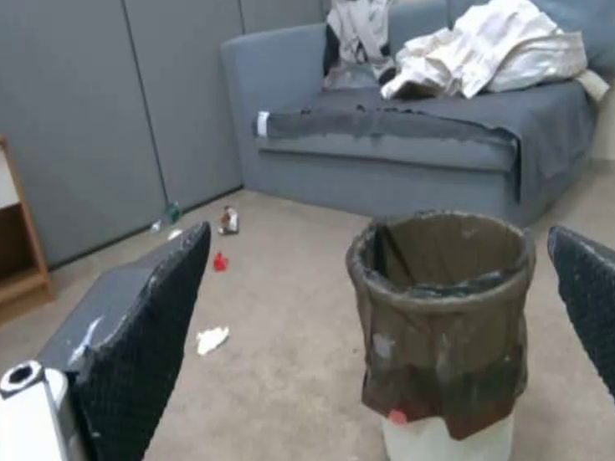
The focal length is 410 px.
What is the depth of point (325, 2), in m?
2.428
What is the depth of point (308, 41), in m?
2.108
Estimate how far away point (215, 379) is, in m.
0.915
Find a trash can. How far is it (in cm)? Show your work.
Position in the image: (429, 389)
Endpoints: (365, 355), (525, 355)
Span in the image = 525 - 365 = 160 px
Real span ≈ 20.9 cm
Depth = focal length · real span / span in the image = 410 · 20.9 / 160 = 53.6 cm
